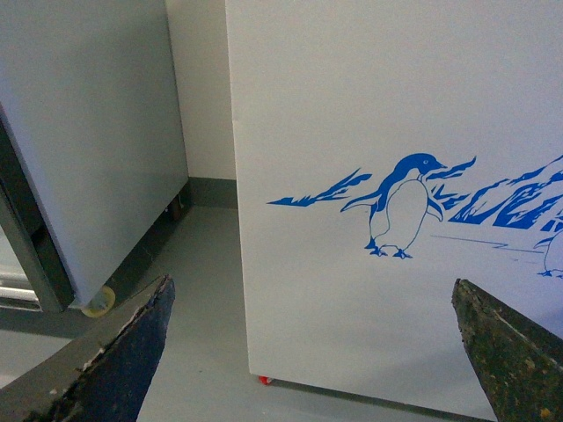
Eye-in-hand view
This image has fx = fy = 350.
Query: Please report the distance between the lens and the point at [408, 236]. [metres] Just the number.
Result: 0.391
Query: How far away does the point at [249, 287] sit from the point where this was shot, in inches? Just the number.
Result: 19.1
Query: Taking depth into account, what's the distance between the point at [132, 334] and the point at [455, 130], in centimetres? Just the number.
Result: 33.0
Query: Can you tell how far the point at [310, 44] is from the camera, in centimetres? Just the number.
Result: 30.8
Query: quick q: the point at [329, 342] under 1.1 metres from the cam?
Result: yes
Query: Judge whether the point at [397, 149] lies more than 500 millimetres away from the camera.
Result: no
